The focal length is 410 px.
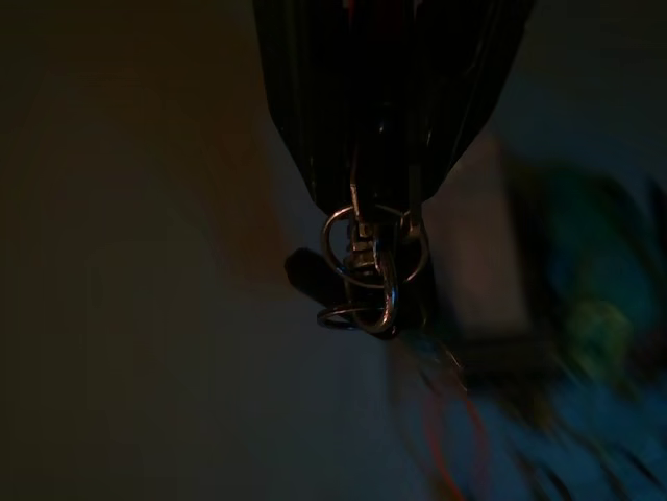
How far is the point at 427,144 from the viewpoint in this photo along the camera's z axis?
0.248 ft

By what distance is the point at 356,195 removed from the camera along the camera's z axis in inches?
3.25

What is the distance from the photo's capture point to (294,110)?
0.071 metres

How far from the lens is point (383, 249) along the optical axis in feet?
0.298

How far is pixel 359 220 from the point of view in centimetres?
8.6

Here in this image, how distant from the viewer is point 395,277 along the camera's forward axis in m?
0.092

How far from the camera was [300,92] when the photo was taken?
0.225 feet

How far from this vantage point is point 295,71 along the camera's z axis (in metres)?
0.067
